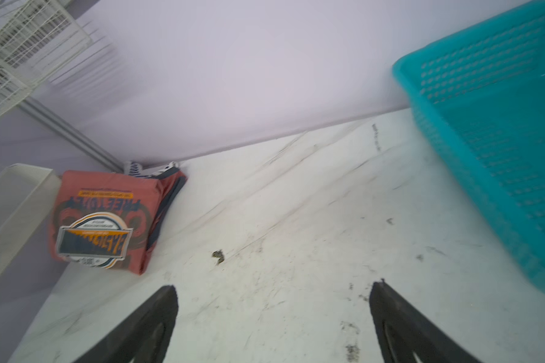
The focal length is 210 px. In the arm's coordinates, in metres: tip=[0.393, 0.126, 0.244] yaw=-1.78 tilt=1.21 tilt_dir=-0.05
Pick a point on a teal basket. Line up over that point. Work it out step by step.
Teal basket: pixel (489, 177)
Going straight down, the gripper lands at: (344, 344)
Error right in the image ~ 0.183 m
Error up in the image ~ 0.116 m
Image right, in the arm's axes = (cos(yaw), sin(yaw)) = (cos(-1.78), sin(-1.78)) = (-0.208, -0.978)
Image up, in the arm's axes = (-sin(yaw), cos(yaw)) = (0.978, -0.208)
Move = error right * image right + error up * image up = 0.183 * (-0.208, -0.978) + 0.116 * (0.978, -0.208) = (0.075, -0.203) m
Target = tip + move = (0.393, 0.126) + (0.075, -0.203) = (0.468, -0.077) m
Distance to move = sqrt(0.075**2 + (-0.203)**2) = 0.216 m
Lined up before the move (within 0.02 m)? 0.216 >= 0.02, so no
